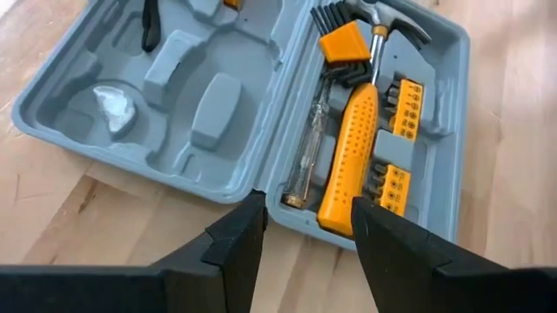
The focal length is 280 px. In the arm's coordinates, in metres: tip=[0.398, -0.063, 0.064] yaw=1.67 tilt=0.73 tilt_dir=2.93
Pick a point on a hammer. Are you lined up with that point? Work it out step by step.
Hammer: pixel (361, 138)
Spot straight below the gripper: (273, 224)
Error right in the picture ≈ 0.058 m
Error up in the picture ≈ 0.057 m
Picture right, in the arm's axes = (cos(yaw), sin(yaw)) = (cos(1.67), sin(1.67)) = (-0.099, 0.995)
Picture up, in the arm's axes = (-sin(yaw), cos(yaw)) = (-0.995, -0.099)
Move = error right · picture right + error up · picture up = 0.058 · (-0.099, 0.995) + 0.057 · (-0.995, -0.099) = (-0.062, 0.052) m
Goal = tip + move = (0.398, -0.063) + (-0.062, 0.052) = (0.336, -0.011) m
Length of the move = √((-0.062)² + 0.052²) = 0.081 m
Lined up (within 0.02 m)? 0.081 ≥ 0.02, so no
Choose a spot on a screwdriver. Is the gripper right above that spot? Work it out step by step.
Screwdriver: pixel (306, 156)
Spot straight below the gripper: (273, 224)
Error right in the picture ≈ 0.021 m
Error up in the picture ≈ 0.043 m
Picture right, in the arm's axes = (cos(yaw), sin(yaw)) = (cos(1.67), sin(1.67)) = (-0.099, 0.995)
Picture up, in the arm's axes = (-sin(yaw), cos(yaw)) = (-0.995, -0.099)
Move = error right · picture right + error up · picture up = 0.021 · (-0.099, 0.995) + 0.043 · (-0.995, -0.099) = (-0.045, 0.017) m
Goal = tip + move = (0.398, -0.063) + (-0.045, 0.017) = (0.353, -0.046) m
Length of the move = √((-0.045)² + 0.017²) = 0.048 m
Lined up (within 0.02 m)? 0.048 ≥ 0.02, so no
